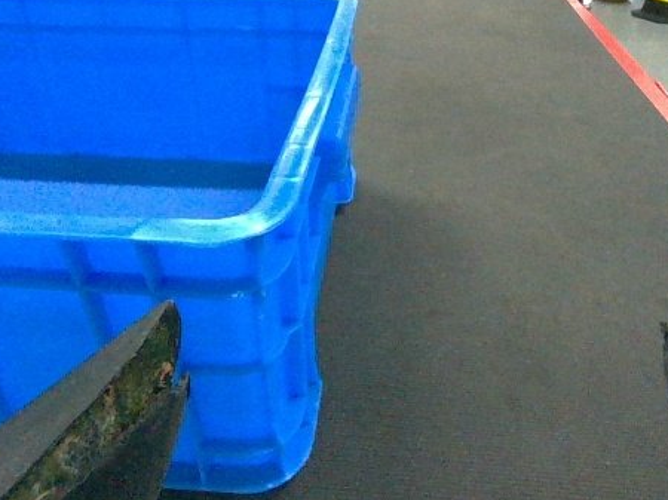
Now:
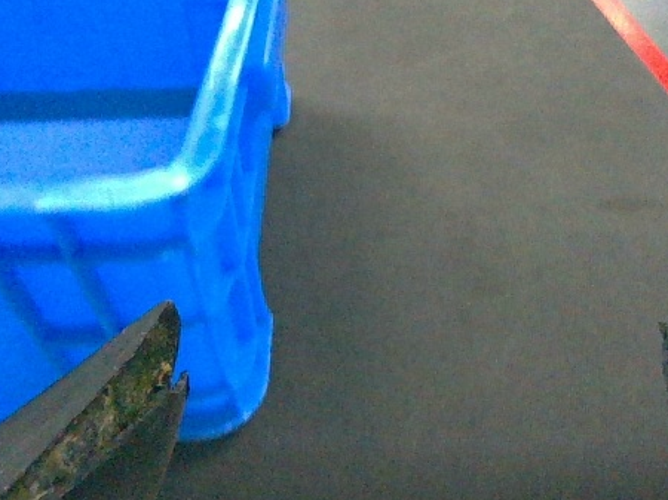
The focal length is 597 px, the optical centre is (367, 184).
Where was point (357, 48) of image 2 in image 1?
[421, 138]
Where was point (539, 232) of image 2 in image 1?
[593, 324]
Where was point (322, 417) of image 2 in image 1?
[363, 487]
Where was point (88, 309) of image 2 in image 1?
hidden
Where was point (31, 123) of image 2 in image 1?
[119, 185]
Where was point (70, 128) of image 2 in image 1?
[152, 192]
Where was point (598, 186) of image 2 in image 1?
[657, 284]
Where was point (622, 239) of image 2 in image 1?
out of view
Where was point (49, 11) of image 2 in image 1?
[149, 87]
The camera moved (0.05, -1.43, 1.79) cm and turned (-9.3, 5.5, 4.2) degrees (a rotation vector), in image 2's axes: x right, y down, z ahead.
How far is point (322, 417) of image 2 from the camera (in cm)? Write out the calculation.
Match in image 1: (363, 487)
Lens distortion: small
With the camera's turn undone = (363, 487) rotated by (9.3, -5.5, -4.2) degrees = (325, 376)
Parallax in y = 376 - 417 = -41 px
Pixels from centre = 376 - 184 = 192 px
Depth = (focal length · move down - pixels from centre · move ahead) / parallax = (597 · (-1.43) - 192 · 1.79) / (-41) = (-853.71 - 343.68) / (-41) = -1197.39 / (-41) = 29.2 cm
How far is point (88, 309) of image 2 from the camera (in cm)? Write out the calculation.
Match in image 1: hidden, so can't triangulate
Depth by eye ≈ 21.9 cm
